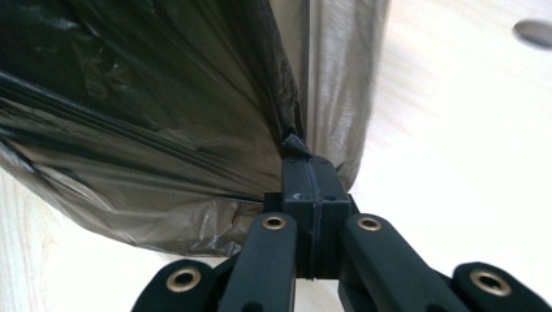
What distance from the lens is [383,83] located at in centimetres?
25.1

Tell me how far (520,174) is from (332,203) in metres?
0.20

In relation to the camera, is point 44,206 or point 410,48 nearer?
point 44,206

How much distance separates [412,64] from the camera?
264mm

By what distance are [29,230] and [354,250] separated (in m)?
0.22

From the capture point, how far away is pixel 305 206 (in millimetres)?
77

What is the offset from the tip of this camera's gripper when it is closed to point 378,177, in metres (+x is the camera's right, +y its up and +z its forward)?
(0.064, -0.009, 0.088)

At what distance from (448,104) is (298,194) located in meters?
0.21

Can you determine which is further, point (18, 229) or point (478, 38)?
point (478, 38)

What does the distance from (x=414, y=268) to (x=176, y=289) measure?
46mm

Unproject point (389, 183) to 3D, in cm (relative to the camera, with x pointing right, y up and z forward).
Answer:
(8.0, -2.0, 19.7)

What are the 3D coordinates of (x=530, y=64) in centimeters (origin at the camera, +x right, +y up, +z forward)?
(23.4, 8.4, 25.9)

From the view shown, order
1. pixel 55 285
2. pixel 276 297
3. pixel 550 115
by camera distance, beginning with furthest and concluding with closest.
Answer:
pixel 550 115, pixel 55 285, pixel 276 297

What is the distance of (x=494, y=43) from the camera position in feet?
0.91

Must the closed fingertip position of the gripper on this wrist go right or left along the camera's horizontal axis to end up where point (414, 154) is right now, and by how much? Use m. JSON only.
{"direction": "right", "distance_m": 0.095}

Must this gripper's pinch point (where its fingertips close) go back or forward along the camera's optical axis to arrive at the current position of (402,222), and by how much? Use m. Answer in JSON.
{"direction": "forward", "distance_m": 0.069}

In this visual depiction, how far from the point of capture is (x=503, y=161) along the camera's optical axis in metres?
0.20

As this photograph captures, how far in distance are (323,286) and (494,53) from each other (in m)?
0.27

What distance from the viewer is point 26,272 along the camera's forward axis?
17.1cm

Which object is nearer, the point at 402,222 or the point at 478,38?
the point at 402,222

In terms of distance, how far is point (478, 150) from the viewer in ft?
0.69

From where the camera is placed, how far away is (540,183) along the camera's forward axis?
7.62 inches

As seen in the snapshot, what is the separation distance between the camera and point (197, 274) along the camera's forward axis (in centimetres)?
5.7

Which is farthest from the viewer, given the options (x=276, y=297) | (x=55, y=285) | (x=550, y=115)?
(x=550, y=115)

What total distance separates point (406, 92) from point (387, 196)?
0.10m

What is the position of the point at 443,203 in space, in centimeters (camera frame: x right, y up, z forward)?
(11.2, -3.2, 18.8)

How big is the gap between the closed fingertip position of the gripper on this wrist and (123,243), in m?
0.13
